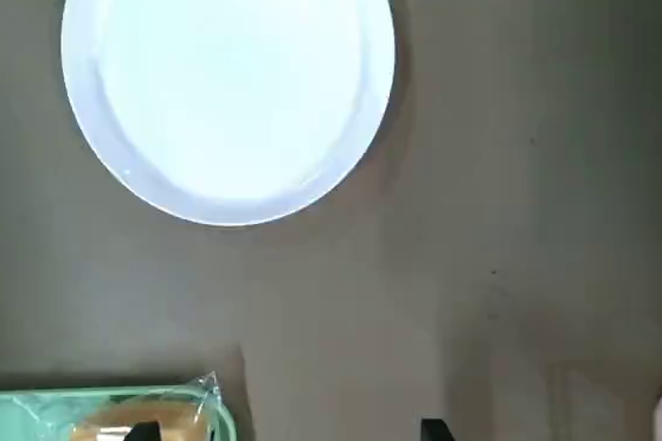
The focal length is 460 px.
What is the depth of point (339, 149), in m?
0.266
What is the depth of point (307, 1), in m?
0.260
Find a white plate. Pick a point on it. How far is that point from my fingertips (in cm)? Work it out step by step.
Where the fingertips would meet: pixel (294, 424), depth: about 15.6 cm
White plate: pixel (230, 96), depth: about 27.1 cm
Forward = object depth - fingertip depth = 27.1 - 15.6 = 11.5 cm
Right of the fingertips: about -4.5 cm
Down from the fingertips: about -15.4 cm
Total distance = sqrt(forward^2 + right^2 + down^2) = sqrt(11.5^2 + (-4.5)^2 + (-15.4)^2) = 19.7 cm
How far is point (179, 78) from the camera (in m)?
0.270
